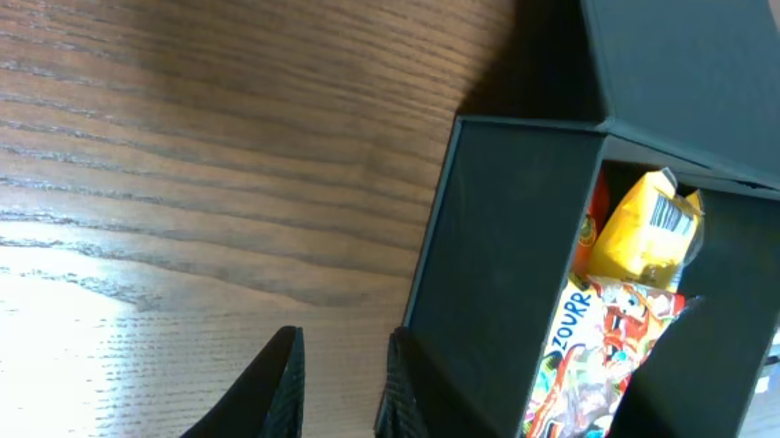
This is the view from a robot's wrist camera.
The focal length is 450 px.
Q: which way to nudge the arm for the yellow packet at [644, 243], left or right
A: right
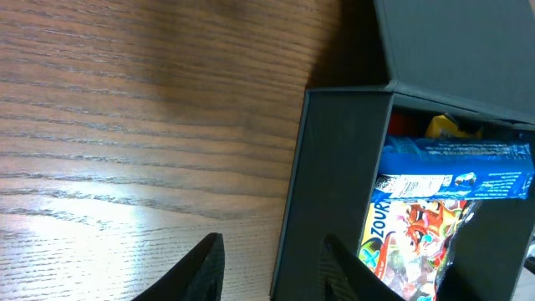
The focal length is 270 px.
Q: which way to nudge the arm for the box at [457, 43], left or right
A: right
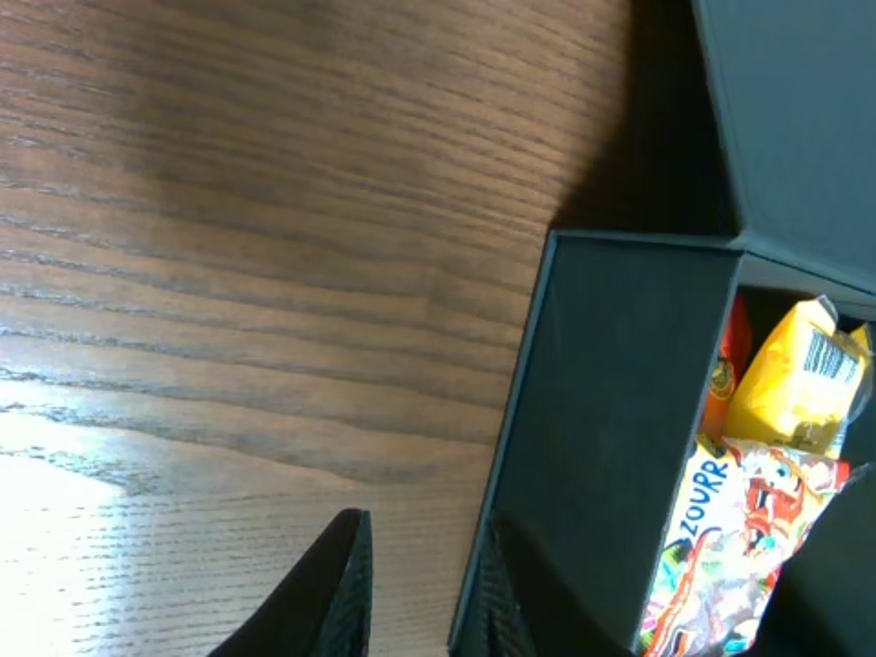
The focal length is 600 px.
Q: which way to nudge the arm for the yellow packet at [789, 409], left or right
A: right
